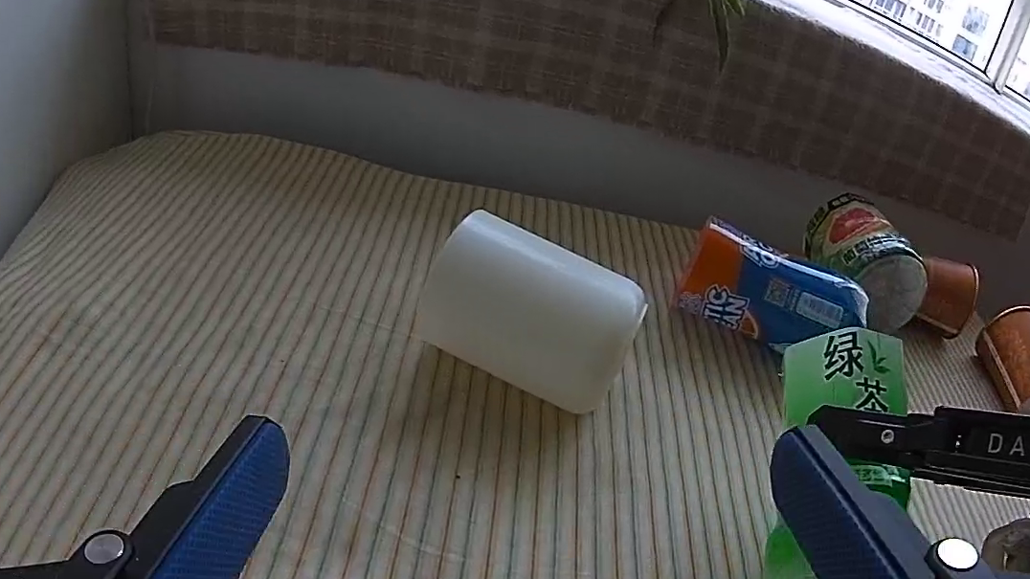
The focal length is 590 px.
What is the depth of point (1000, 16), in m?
1.08
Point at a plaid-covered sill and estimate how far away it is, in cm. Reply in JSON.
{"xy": [523, 10], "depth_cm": 42.2}
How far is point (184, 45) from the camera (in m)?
0.43
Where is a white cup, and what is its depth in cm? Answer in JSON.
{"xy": [532, 325], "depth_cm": 26.3}
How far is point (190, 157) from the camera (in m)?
0.40
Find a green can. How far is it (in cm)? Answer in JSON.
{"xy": [872, 258], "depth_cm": 37.5}
